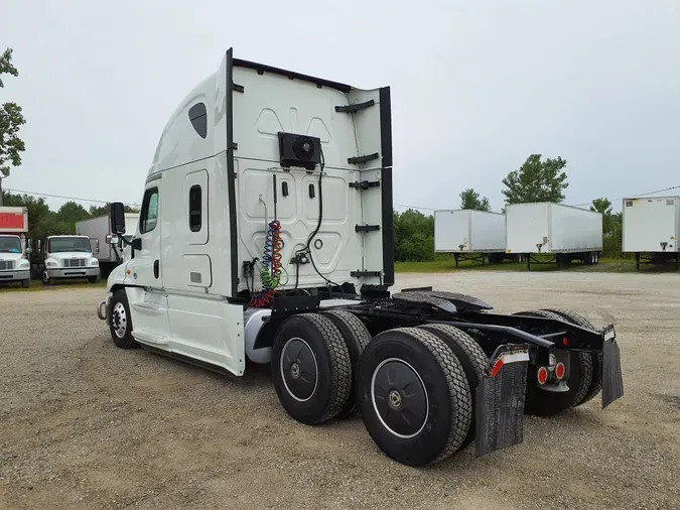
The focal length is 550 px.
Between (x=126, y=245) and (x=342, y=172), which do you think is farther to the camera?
(x=126, y=245)

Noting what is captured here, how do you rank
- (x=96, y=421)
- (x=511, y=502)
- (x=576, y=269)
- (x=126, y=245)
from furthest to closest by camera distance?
(x=576, y=269)
(x=126, y=245)
(x=96, y=421)
(x=511, y=502)

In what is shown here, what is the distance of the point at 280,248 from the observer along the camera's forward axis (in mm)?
5844

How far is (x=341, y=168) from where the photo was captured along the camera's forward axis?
21.1 ft

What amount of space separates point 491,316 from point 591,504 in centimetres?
182

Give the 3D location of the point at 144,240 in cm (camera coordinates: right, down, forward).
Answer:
(-251, -19, 704)

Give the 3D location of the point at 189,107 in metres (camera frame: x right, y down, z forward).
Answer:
(-1.65, -1.63, 6.04)

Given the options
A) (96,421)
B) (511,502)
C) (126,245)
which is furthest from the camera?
(126,245)

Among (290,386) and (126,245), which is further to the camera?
(126,245)

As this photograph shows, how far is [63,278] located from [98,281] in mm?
1507

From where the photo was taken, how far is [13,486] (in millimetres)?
3473

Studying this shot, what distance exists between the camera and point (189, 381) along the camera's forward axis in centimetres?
600

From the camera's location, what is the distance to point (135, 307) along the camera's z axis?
727 cm

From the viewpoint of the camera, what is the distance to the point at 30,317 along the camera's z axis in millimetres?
11719

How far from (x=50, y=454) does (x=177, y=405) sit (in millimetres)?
1283

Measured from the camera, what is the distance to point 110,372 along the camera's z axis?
6457 mm

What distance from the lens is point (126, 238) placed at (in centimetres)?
773

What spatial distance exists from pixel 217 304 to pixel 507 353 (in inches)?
120

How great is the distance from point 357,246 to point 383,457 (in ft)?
10.4

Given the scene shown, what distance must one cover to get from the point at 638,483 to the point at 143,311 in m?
5.75

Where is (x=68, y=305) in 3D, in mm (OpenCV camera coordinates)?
(-7060, 1321, 14219)

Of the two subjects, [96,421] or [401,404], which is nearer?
[401,404]

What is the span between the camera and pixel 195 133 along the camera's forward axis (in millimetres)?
5891
